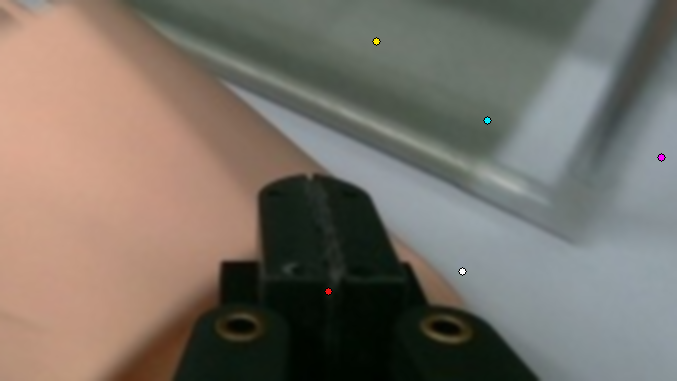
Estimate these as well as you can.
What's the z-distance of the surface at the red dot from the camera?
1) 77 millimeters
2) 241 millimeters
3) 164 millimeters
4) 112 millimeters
1)
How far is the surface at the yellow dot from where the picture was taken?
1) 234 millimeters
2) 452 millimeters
1)
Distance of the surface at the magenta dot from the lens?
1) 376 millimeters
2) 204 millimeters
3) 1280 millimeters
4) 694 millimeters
2)
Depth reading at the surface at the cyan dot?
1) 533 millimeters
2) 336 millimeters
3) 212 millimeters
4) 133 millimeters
3)
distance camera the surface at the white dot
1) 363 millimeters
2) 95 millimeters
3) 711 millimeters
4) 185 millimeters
4)
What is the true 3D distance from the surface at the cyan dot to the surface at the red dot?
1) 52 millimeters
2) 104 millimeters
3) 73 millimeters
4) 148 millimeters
4)
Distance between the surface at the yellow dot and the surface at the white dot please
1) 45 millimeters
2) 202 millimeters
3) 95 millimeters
3)
